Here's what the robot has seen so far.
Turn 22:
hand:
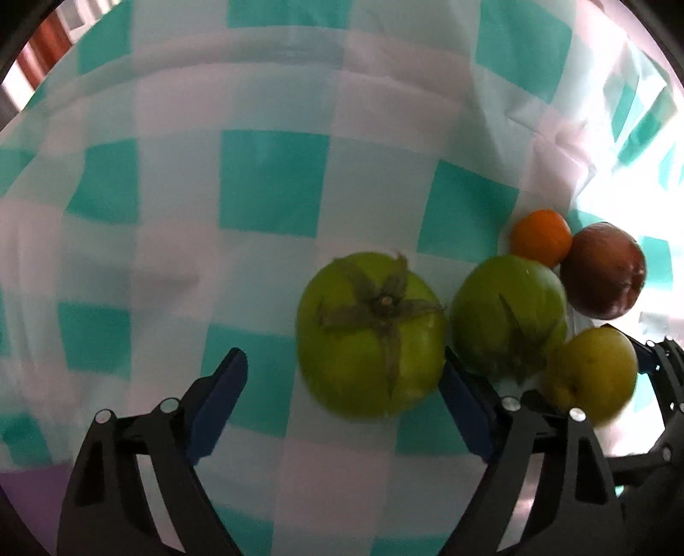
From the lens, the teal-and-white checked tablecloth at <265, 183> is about 12.3 cm away.
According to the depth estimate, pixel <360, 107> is 9.9 cm from the camera.
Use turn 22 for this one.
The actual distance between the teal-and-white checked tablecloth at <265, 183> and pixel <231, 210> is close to 2.4 cm.
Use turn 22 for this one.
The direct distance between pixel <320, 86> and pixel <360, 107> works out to 2.0 cm.
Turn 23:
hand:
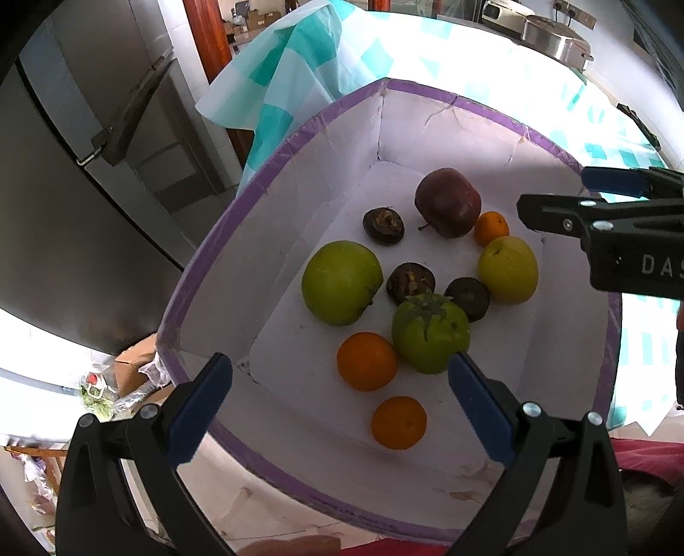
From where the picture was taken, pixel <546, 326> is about 19.6 cm away.
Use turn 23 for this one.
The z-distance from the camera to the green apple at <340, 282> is 18.7 cm.
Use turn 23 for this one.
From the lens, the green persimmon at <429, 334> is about 16.7 cm away.
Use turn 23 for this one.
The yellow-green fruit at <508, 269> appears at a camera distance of 19.4 cm.
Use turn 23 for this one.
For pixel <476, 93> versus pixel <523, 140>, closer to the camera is pixel <523, 140>.
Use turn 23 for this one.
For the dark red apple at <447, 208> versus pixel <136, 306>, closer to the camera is the dark red apple at <447, 208>.
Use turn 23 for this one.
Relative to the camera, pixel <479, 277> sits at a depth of 22.0 cm.
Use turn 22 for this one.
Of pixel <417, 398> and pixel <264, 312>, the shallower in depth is pixel <417, 398>.
